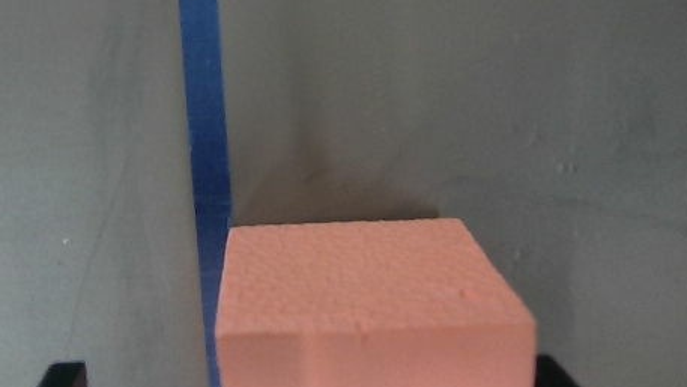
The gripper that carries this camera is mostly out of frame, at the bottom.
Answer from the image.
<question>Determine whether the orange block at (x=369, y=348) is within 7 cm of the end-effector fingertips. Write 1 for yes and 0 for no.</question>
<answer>1</answer>
